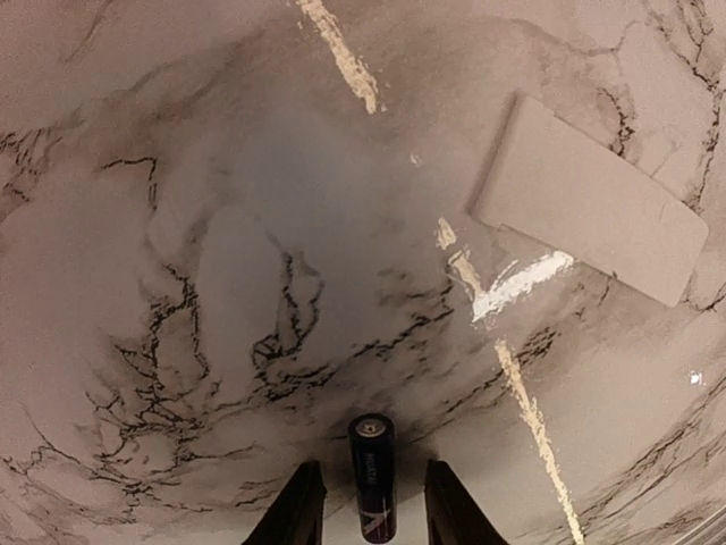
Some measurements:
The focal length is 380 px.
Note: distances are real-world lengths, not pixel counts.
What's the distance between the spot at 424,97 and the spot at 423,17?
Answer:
1.6 cm
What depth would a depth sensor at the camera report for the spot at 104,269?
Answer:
7.5 cm
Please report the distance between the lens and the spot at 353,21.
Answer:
6.1 cm
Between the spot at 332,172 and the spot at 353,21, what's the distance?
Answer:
3.0 cm
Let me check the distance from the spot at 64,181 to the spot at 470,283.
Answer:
9.6 cm
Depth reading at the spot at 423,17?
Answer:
6.0 cm
